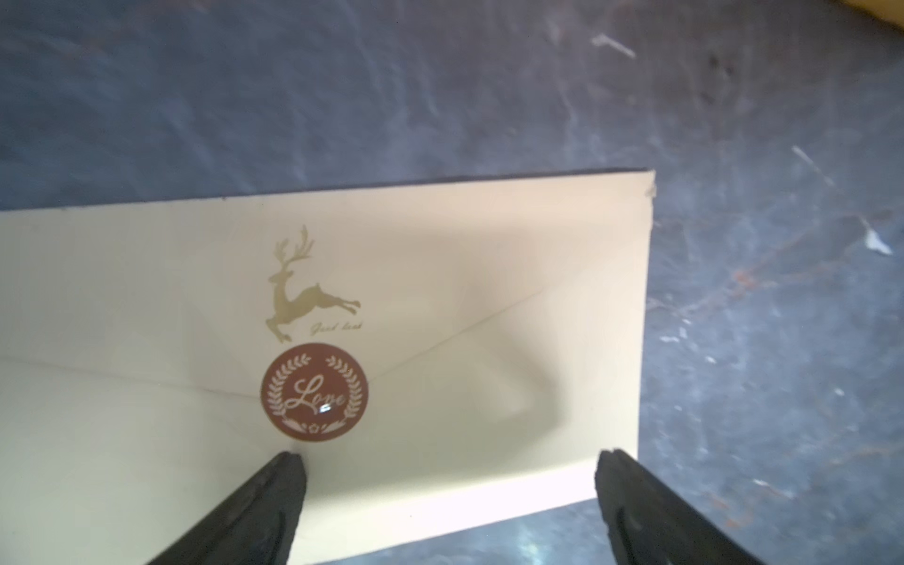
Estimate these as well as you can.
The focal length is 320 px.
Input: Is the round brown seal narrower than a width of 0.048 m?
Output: yes
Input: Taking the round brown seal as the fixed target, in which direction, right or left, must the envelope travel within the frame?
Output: left
